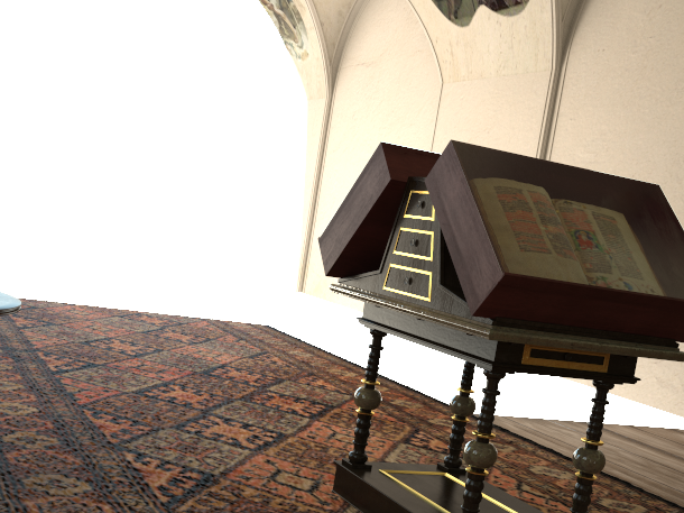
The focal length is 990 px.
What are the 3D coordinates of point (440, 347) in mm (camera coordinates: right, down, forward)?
(469, 434, 4730)

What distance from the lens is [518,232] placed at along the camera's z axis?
4.25m

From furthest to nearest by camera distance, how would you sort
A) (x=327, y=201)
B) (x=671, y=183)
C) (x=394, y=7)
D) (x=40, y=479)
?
(x=327, y=201) → (x=394, y=7) → (x=671, y=183) → (x=40, y=479)

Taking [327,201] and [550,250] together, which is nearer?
[550,250]

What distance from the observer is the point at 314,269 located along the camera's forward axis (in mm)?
21068

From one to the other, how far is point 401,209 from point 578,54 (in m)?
9.75

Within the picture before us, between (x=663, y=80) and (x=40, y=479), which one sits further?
(x=663, y=80)

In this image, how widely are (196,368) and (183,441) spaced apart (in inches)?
115

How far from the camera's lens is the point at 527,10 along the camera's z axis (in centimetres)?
1449

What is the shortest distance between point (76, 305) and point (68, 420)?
6.38m

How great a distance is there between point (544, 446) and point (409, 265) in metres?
3.66

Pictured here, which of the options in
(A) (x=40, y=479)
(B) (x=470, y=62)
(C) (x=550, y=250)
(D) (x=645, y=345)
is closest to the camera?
(C) (x=550, y=250)

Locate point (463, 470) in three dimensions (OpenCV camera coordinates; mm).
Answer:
(716, 1258, 5766)

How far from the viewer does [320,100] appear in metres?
21.7

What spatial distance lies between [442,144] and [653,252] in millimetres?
12350

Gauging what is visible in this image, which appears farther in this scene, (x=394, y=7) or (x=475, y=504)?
(x=394, y=7)

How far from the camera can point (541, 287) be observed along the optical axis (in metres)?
4.12

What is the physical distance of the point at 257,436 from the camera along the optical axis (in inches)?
263

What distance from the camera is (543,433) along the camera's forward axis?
8.71 meters

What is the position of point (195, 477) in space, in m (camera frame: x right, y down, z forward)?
(-0.81, 1.21, 5.40)

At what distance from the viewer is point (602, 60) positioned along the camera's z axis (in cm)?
1349

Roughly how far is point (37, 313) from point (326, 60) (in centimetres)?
1147

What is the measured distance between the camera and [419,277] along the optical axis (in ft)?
15.7
